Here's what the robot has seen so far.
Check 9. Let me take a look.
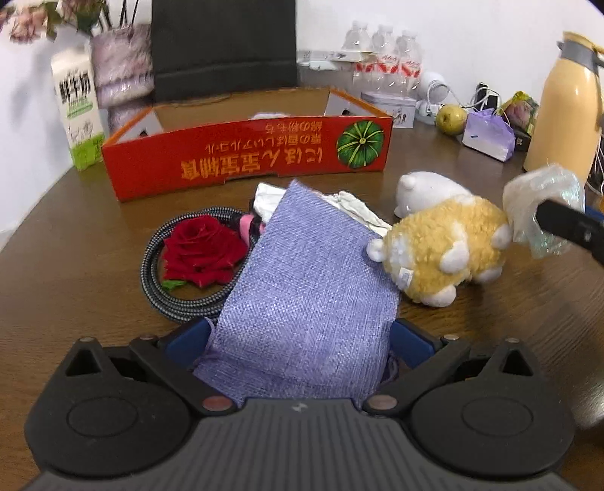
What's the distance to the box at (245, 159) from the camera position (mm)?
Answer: 282
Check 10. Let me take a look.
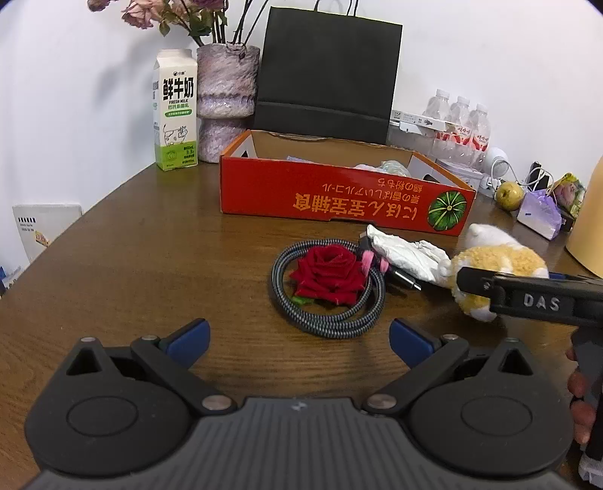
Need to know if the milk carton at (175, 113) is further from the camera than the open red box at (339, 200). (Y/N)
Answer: Y.
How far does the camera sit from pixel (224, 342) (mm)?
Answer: 173
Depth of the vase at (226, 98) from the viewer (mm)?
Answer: 446
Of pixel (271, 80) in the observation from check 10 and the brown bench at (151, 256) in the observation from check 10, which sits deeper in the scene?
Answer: pixel (271, 80) in the observation from check 10
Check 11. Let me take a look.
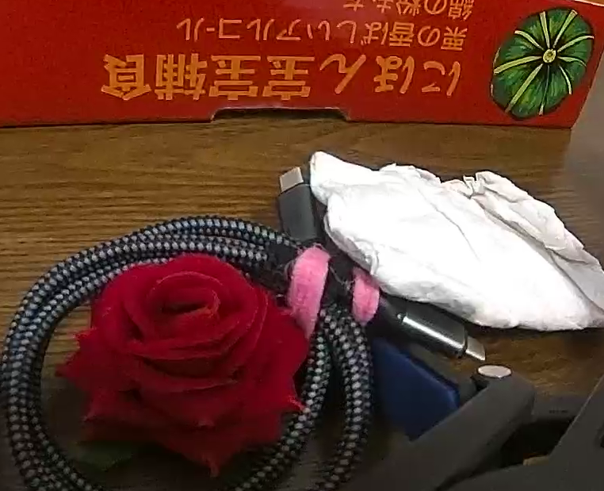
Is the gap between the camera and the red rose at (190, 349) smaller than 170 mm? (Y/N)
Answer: Y.
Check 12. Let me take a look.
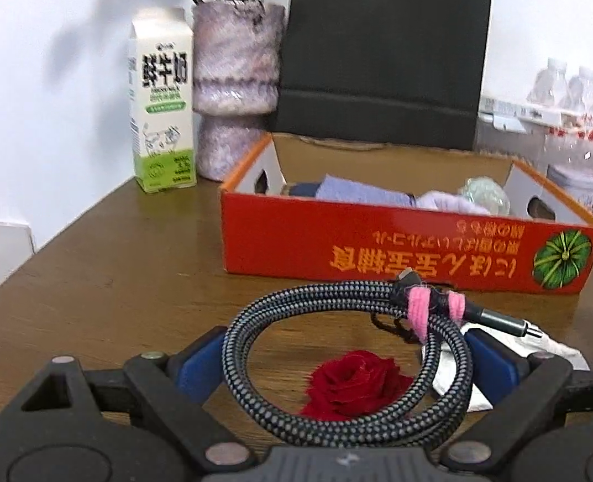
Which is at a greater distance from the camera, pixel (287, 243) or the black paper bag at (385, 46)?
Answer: black paper bag at (385, 46)
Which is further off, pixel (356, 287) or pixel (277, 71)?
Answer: pixel (277, 71)
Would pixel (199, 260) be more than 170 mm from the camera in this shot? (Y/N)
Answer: Y.
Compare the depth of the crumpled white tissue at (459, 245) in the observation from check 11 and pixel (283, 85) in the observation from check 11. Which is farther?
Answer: pixel (283, 85) in the observation from check 11
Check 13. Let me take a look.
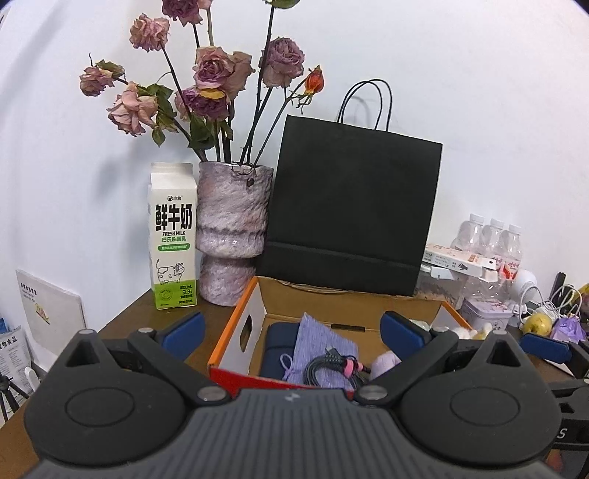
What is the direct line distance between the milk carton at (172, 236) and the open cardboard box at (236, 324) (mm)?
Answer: 182
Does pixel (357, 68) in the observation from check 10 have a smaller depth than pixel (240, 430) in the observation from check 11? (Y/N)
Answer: N.
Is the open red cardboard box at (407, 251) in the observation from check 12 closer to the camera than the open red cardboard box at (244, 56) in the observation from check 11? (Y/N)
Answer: N.
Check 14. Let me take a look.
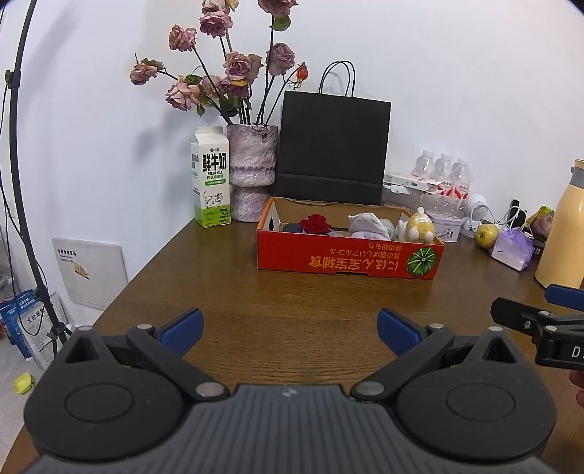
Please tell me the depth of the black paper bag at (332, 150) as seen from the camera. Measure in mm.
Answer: 600
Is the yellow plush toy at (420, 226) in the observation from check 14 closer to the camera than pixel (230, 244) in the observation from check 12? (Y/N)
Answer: N.
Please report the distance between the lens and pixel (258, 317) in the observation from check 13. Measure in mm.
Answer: 398
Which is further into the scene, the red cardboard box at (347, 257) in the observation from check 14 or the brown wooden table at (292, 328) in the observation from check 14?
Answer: red cardboard box
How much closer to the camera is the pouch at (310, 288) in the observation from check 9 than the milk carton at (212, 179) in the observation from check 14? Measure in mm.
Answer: 434
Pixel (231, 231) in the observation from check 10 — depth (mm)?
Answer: 297
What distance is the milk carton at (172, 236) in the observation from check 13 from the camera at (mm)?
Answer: 390
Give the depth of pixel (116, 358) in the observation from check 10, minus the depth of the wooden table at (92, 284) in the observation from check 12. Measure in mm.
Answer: -237
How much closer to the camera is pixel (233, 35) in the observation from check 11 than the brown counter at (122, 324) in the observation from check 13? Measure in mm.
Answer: 129
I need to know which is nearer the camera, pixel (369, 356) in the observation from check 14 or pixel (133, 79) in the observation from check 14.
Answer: pixel (369, 356) in the observation from check 14
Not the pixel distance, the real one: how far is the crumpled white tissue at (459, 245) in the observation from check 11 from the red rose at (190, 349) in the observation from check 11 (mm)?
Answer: 86
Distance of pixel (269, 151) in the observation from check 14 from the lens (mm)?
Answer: 611
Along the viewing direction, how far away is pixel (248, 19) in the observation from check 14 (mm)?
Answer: 555
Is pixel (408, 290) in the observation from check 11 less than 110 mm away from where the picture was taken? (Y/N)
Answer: N.
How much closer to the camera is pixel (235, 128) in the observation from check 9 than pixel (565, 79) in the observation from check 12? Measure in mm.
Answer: 274
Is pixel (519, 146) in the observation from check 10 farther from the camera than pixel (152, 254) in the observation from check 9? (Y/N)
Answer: Y.
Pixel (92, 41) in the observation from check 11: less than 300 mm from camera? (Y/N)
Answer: Y.
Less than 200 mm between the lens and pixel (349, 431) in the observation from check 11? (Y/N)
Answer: Y.
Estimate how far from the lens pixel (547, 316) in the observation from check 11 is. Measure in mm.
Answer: 170
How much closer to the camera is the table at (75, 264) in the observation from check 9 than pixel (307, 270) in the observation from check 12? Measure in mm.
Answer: 130
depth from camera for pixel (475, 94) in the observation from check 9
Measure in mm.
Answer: 606
